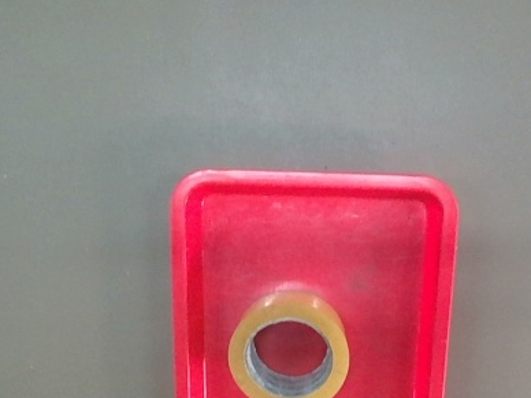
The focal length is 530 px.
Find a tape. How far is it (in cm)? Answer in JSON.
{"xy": [286, 394], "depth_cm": 51.2}
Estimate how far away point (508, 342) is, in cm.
54.1
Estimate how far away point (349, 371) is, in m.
0.549
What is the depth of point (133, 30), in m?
0.482
